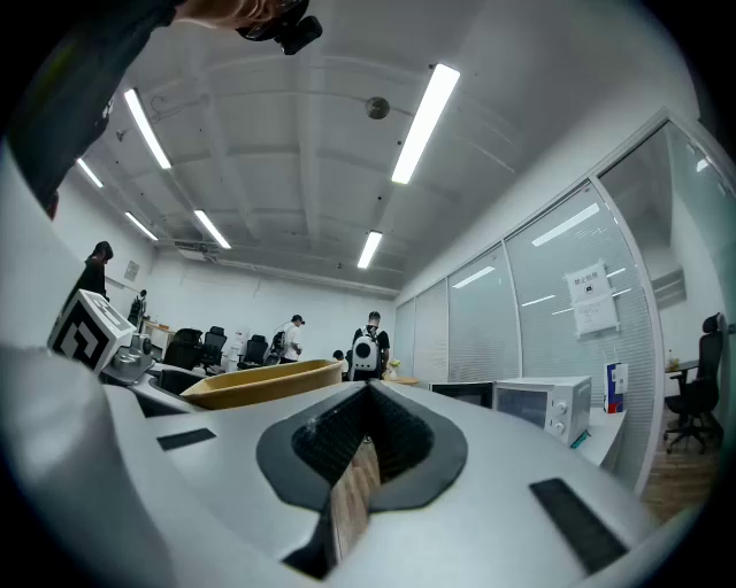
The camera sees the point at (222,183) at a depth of 2.36 m.
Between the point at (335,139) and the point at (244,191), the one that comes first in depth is the point at (335,139).
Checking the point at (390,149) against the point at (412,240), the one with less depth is the point at (390,149).
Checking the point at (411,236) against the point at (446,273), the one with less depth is the point at (446,273).
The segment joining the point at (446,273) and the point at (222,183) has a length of 4.33 m.
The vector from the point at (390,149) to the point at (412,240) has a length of 1.93 m.
